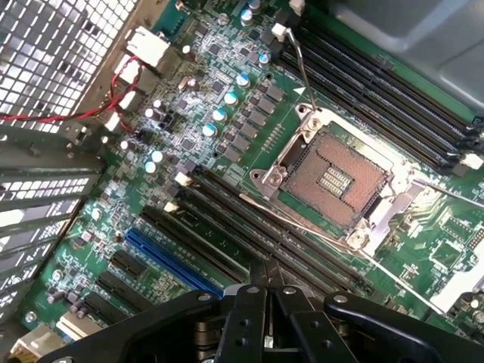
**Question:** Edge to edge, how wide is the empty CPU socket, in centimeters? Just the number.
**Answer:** 5.7

